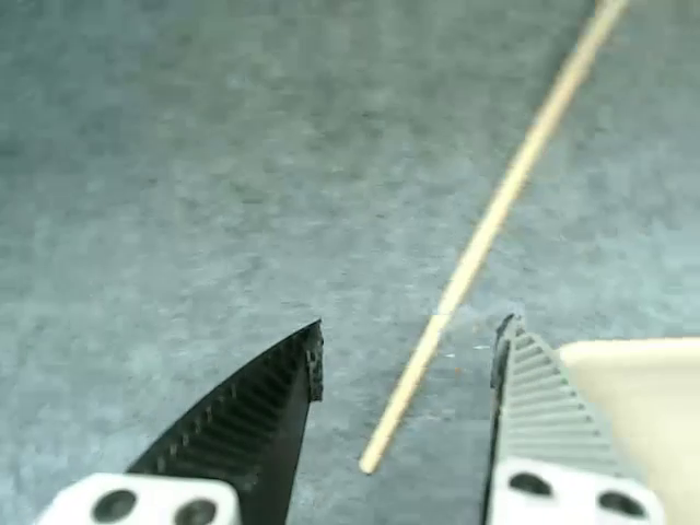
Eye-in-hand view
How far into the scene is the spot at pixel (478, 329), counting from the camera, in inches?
7 inches
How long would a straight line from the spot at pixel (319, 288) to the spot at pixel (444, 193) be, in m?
0.05 metres
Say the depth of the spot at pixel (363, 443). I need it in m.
0.18 metres
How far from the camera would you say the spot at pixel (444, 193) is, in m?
0.16 metres
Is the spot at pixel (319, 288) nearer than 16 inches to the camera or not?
yes
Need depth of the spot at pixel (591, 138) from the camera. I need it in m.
0.16 metres
